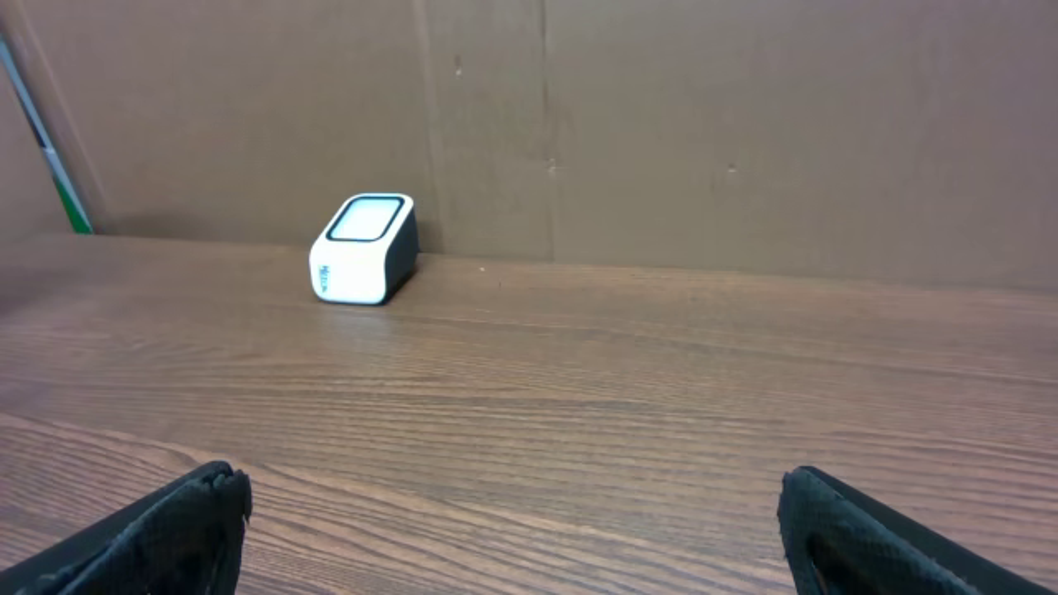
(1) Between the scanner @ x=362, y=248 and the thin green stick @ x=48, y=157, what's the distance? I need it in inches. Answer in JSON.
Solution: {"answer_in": 27.8}
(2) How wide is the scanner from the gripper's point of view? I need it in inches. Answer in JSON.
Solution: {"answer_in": 4.6}
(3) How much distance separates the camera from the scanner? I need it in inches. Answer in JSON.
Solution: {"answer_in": 21.9}
